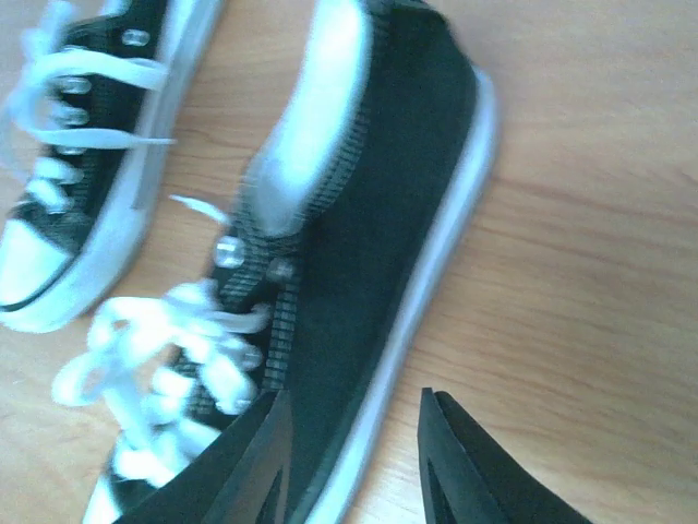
If the camera wanted to lean toward the shoe at (115, 71), which way would it lean, left or right?
=> Left
If the shoe at (115, 71) and the white sole at (456, 206) were packed in a box in reverse order from how the photo shows them, which side would the shoe at (115, 71) be on, left or right?
=> Right
If the image is covered over from the top downward, is the white sole at (456, 206) hidden before the shoe at (115, 71)?
=> No
A person stands in front of the camera, facing it. Which of their hands, right or left, is farther from the white sole at (456, 206)?
=> Right
